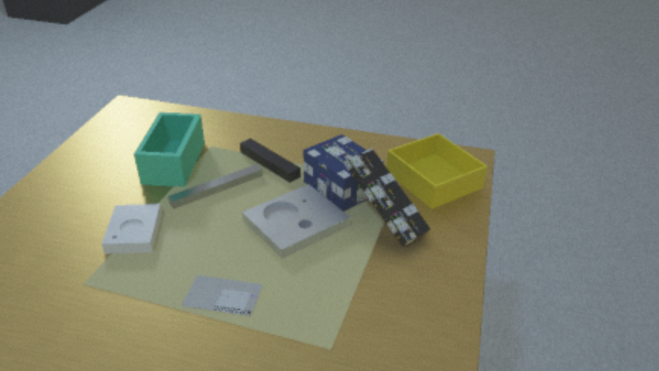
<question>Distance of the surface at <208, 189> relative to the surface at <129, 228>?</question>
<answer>13.2 centimeters</answer>
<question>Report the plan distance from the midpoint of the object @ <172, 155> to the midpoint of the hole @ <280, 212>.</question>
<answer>23.3 centimeters</answer>
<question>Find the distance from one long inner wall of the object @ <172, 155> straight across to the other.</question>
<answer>5.3 centimeters</answer>
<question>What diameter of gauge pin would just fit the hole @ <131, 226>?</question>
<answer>3.1 centimeters</answer>
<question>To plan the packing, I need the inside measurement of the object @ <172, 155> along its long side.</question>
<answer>11.3 centimeters</answer>
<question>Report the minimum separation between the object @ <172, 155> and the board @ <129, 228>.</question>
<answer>6.7 centimeters</answer>
